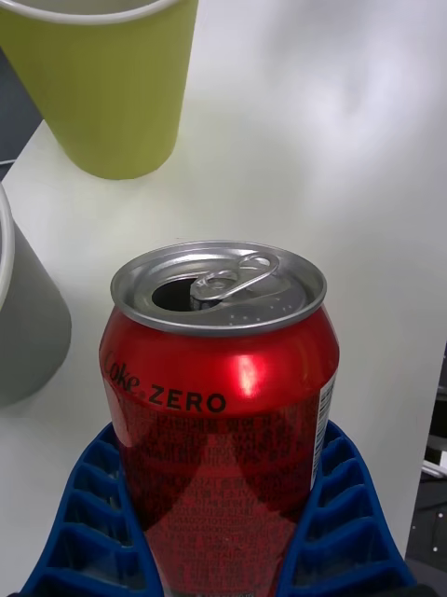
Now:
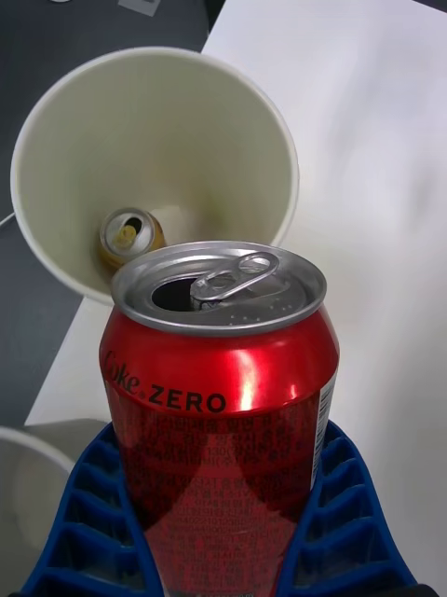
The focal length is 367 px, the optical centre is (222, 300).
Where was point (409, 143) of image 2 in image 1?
[344, 52]
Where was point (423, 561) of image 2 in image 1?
[357, 416]
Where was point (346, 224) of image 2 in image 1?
[285, 113]
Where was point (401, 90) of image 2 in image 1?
[337, 9]
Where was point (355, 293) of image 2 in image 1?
[292, 171]
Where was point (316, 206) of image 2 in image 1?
[256, 96]
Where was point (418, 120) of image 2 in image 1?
[352, 35]
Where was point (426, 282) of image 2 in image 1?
[360, 167]
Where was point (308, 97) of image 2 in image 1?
[251, 6]
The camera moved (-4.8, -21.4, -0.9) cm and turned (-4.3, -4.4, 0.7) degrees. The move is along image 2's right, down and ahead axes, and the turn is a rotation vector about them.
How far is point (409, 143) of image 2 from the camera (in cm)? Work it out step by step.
In image 1: (344, 52)
Lens distortion: small
Corrected for the turn = (344, 52) rotated by (4.3, 4.4, -0.7) degrees = (381, -1)
Parallax in y = -1 - 143 = -144 px
Pixels from centre = -1 - 300 = -301 px
Depth = (focal length * move down - pixels from centre * move ahead) / parallax = (367 * (-21.4) - (-301) * (-0.9)) / (-144) = (-7853.8 - 270.9) / (-144) = -8124.7 / (-144) = 56.4 cm
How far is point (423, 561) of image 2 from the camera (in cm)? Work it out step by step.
In image 1: (357, 416)
Lens distortion: small
Corrected for the turn = (357, 416) rotated by (4.3, 4.4, -0.7) degrees = (388, 388)
Parallax in y = 388 - 561 = -173 px
Pixels from centre = 388 - 300 = 88 px
Depth = (focal length * move down - pixels from centre * move ahead) / parallax = (367 * (-21.4) - 88 * (-0.9)) / (-173) = (-7853.8 - (-79.2)) / (-173) = -7774.6 / (-173) = 44.9 cm
